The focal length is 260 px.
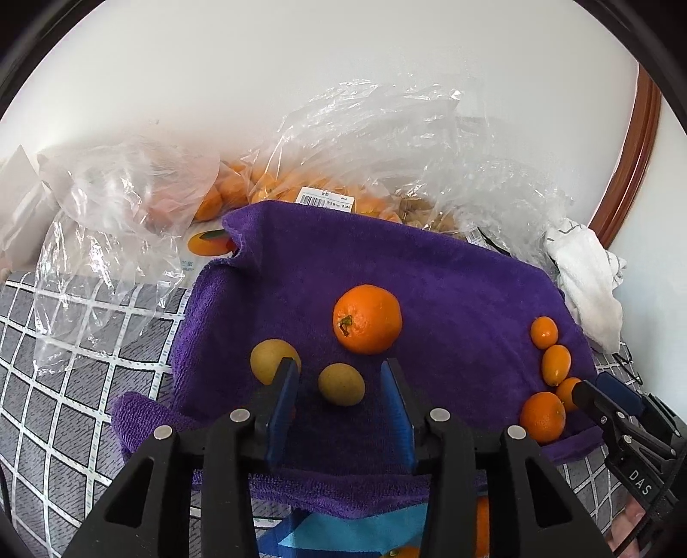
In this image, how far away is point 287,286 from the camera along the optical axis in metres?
0.191

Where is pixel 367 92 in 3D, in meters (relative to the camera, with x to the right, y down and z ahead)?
(0.028, -0.205, 0.203)

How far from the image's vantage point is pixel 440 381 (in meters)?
0.163

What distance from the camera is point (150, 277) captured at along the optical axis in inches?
6.25

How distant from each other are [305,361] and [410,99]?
0.842 ft

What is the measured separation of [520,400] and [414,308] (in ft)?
0.386

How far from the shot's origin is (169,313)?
0.503 feet

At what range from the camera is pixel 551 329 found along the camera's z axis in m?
0.191

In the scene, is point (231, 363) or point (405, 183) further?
point (405, 183)

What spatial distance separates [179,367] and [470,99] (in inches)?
16.51

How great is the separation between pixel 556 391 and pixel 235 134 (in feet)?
1.459

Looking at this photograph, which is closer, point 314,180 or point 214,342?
point 214,342

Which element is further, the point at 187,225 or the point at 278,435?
the point at 187,225

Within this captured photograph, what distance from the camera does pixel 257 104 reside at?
24.7 cm

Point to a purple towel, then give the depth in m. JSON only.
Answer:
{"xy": [421, 275], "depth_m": 0.237}

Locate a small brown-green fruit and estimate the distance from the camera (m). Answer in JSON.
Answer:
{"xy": [341, 384], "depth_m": 0.131}

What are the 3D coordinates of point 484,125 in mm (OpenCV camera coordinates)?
(201, -240, 268)

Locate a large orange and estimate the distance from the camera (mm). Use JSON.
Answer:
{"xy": [367, 319], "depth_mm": 145}

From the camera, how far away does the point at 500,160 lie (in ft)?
0.892

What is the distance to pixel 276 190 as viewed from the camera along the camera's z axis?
24.9 cm
